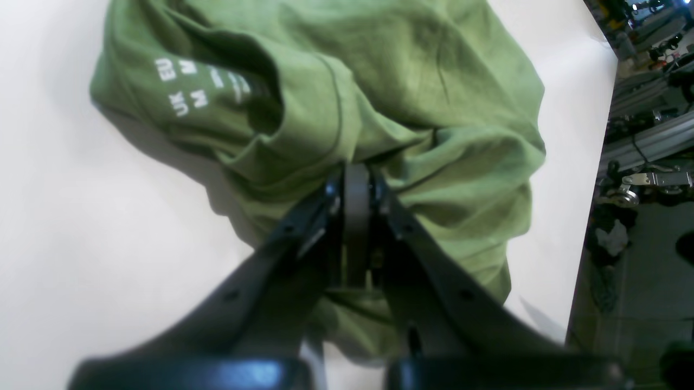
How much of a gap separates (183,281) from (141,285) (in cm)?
1.4

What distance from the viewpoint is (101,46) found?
123 millimetres

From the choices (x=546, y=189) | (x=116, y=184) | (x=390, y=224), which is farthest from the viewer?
(x=546, y=189)

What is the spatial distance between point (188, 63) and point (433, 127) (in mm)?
105

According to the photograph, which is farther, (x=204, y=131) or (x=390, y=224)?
(x=204, y=131)

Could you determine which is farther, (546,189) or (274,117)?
(546,189)

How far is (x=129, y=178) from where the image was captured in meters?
0.118

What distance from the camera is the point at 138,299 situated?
111 mm

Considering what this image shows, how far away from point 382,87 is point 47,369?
0.158 metres

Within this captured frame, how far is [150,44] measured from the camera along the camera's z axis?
0.112 metres

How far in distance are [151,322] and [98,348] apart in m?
0.017

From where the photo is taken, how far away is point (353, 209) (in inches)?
3.75

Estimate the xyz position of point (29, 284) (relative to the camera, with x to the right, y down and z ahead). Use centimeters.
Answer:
(-10.6, 2.8, 9.5)

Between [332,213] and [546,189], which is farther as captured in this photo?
[546,189]

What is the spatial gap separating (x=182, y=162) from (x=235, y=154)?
1.17 inches

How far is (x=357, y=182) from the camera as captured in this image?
0.102 m

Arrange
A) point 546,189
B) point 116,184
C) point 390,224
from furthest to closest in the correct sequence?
point 546,189 > point 116,184 > point 390,224

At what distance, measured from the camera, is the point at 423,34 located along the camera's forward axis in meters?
0.129

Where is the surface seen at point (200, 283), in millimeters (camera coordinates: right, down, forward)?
(-63, 36, 123)

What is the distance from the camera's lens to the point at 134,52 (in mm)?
106

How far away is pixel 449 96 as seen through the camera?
13.9 cm

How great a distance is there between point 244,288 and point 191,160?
92 millimetres

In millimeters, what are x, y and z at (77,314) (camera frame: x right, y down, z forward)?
(-95, 40, 100)
